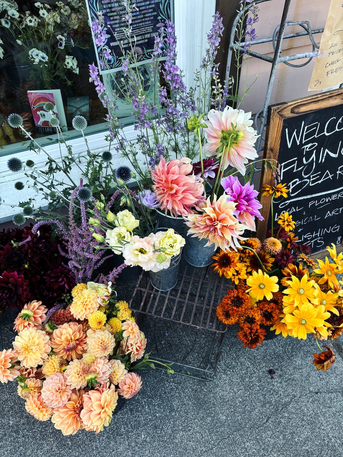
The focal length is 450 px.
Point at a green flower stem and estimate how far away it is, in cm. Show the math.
Position in the image: (218, 172)
Edges: (211, 199), (225, 145)
Span in the image = √((225 - 211)² + (199 - 145)²) = 56 px
Real span ≈ 16.4 cm
Depth = focal length × real span / span in the image = 450 × 16.4 / 56 = 131.8 cm
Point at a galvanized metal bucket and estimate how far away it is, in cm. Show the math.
Position in the image: (198, 251)
Edges: (184, 237), (211, 262)
Span in the image = √((211 - 184)² + (262 - 237)²) = 37 px
Real span ≈ 12.9 cm
Depth = focal length × real span / span in the image = 450 × 12.9 / 37 = 156.9 cm
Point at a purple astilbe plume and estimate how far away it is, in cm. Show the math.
Position in the image: (79, 243)
Edges: (72, 191), (88, 281)
Span in the image = √((88 - 72)² + (281 - 191)²) = 91 px
Real span ≈ 31.7 cm
Depth = focal length × real span / span in the image = 450 × 31.7 / 91 = 156.8 cm
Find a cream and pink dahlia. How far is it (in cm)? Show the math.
Position in the image: (231, 136)
Edges: (216, 110), (244, 174)
Span in the image = √((244 - 216)² + (174 - 110)²) = 70 px
Real span ≈ 20.0 cm
Depth = focal length × real span / span in the image = 450 × 20.0 / 70 = 128.6 cm
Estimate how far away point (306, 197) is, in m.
1.830
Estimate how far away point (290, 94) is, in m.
2.198
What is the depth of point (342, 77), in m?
1.604
